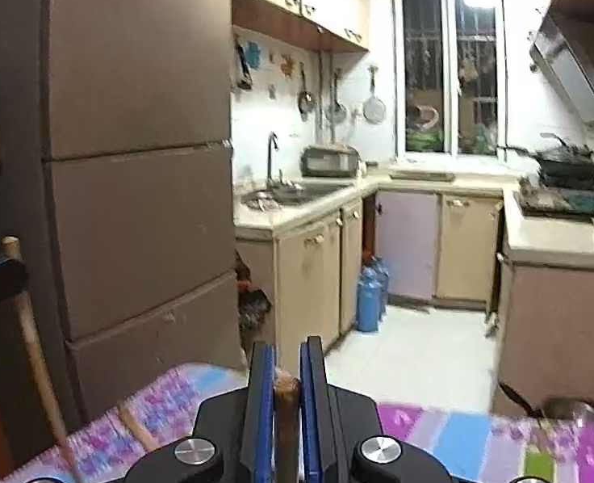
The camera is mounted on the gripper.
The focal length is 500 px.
Is point (437, 351) less than 120 centimeters away from where the picture was taken?
No.
Tell me how far into the scene point (345, 73) sits, measured from the camera. Report lengths in centimeters.
332 centimeters.
How do the table located at (527, 455) and the tall fridge located at (123, 123) compare, which is closer to the camera?
The table.
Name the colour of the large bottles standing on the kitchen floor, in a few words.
Blue
which one closer to camera, point (411, 15) or point (528, 233)?
Point (528, 233).
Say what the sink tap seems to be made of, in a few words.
Metal
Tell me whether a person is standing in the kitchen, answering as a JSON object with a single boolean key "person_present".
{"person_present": false}
